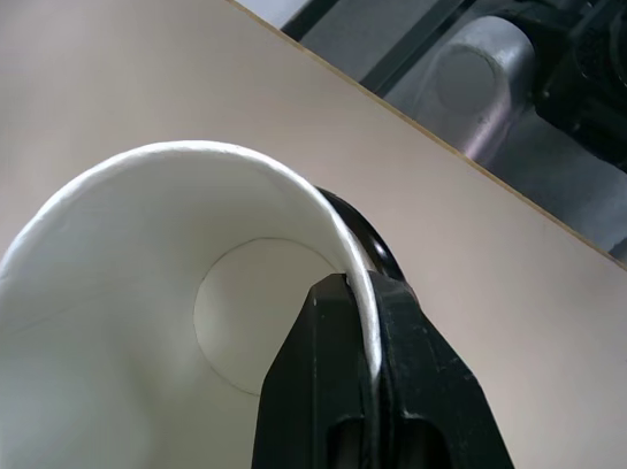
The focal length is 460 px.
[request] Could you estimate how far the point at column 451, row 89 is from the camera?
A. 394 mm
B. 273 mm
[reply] A
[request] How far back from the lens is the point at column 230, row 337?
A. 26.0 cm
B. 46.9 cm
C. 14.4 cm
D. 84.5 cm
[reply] C
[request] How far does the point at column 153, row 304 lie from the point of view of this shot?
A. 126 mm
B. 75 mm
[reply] A
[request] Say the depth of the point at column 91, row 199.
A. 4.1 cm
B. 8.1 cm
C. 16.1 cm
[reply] B
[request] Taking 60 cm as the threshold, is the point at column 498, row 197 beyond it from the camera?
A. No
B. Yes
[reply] A
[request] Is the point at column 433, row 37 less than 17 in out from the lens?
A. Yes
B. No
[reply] B
